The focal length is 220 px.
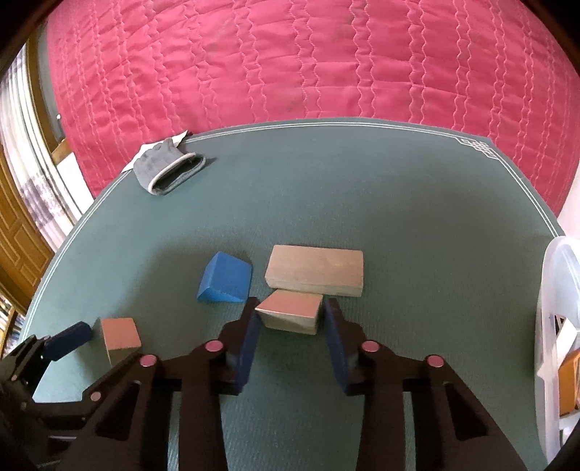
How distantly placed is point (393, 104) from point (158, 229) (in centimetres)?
42.2

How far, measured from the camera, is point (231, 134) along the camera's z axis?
35.8cm

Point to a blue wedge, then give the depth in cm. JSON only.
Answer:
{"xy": [227, 278], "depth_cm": 13.9}

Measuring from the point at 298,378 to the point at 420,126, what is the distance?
422mm

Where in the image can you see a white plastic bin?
(560,344)

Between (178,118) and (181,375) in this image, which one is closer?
(181,375)

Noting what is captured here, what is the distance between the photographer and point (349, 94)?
12.73 inches

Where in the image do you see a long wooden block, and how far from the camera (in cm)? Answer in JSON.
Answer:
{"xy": [315, 270], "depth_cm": 13.3}

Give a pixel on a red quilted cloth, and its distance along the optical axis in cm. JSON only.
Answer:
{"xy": [308, 61], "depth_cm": 29.0}

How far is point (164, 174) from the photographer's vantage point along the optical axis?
240mm

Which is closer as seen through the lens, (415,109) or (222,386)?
(222,386)

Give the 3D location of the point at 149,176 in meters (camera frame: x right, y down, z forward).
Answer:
(-0.207, -0.101, 0.270)

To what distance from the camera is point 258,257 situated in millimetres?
165

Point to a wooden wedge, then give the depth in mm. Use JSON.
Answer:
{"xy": [292, 315], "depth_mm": 109}

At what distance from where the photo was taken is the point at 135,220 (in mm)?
228

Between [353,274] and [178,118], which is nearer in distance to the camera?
[353,274]

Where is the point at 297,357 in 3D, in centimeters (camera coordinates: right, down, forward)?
(0.4, 6.2, 11.3)

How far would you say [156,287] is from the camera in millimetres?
156

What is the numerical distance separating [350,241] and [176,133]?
465mm

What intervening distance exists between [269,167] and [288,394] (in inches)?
9.09

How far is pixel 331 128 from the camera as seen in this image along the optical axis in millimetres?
317

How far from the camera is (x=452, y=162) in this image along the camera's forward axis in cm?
22.6
